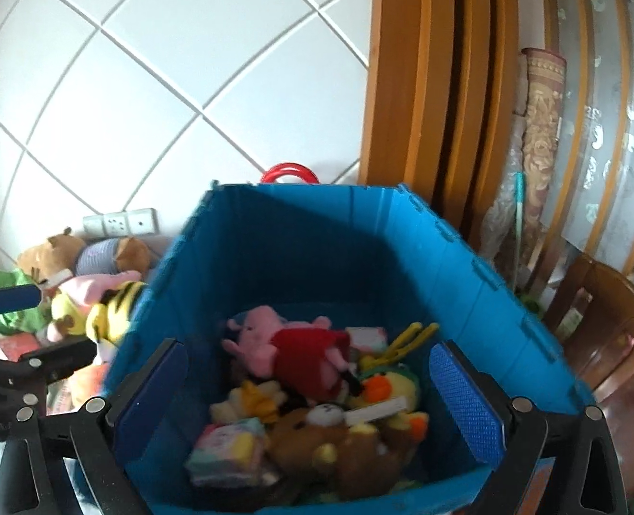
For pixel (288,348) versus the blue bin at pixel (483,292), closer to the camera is the blue bin at pixel (483,292).
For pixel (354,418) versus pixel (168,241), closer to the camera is pixel (354,418).
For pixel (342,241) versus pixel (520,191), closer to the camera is pixel (342,241).
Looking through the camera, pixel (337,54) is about 659 mm away.
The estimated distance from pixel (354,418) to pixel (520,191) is 967 mm.
